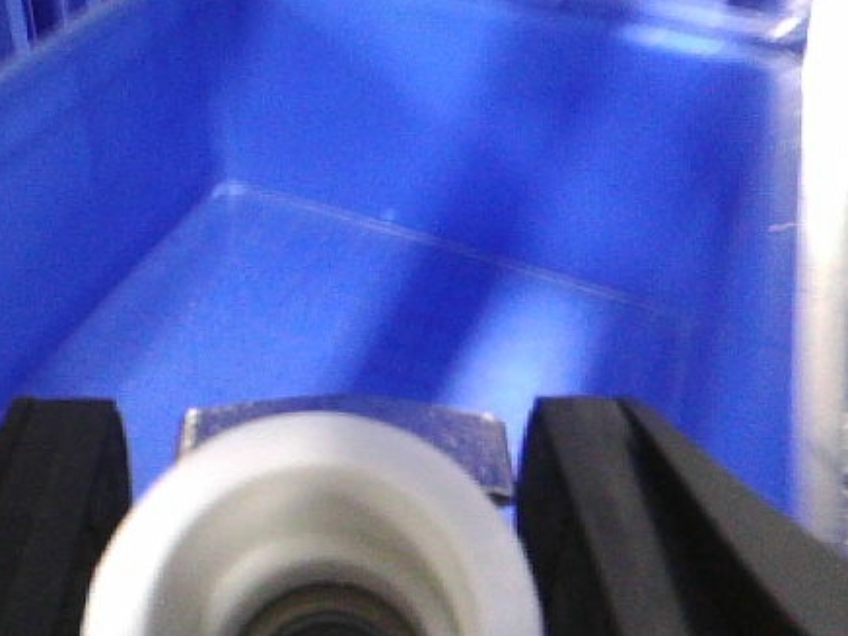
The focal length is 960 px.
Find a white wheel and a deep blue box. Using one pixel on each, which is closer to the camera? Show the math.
White wheel: pixel (316, 557), depth ≈ 10.1 cm
Deep blue box: pixel (242, 187), depth ≈ 56.1 cm
Depths: 10.1 < 56.1
Closer: white wheel
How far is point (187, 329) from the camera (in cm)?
49.4
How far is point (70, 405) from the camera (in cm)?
10.6
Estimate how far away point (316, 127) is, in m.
0.543
